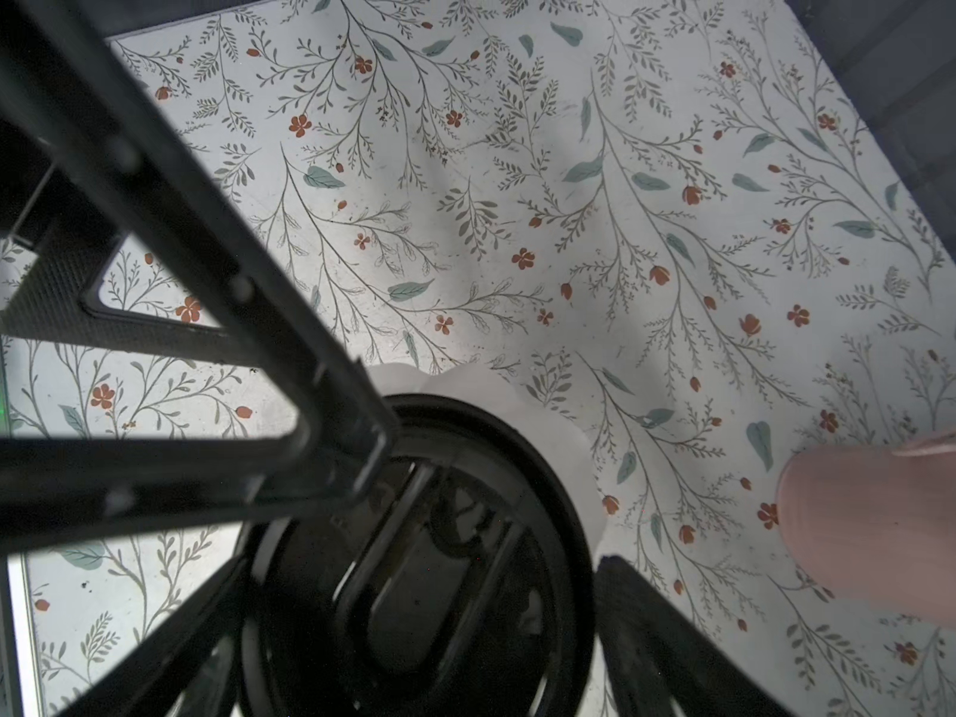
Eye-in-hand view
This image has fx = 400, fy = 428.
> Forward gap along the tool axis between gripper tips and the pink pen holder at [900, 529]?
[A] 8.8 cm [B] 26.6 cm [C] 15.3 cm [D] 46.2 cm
[A]
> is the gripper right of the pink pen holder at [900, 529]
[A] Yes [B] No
[B]
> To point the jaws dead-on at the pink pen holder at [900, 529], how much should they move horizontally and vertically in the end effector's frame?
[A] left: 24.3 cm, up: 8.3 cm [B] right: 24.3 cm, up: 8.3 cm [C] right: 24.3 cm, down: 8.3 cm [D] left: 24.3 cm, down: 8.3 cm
[C]
